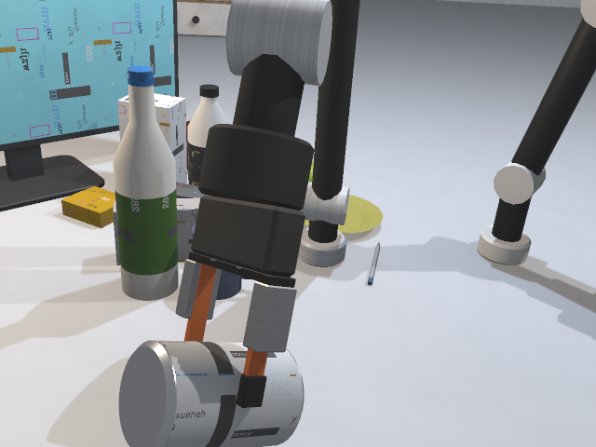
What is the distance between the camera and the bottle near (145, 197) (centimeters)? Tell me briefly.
Somewhere near 78.0 cm.
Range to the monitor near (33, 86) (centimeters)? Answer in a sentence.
The camera is 108.0 cm from the monitor near (33, 86).
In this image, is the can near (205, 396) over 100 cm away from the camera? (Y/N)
N
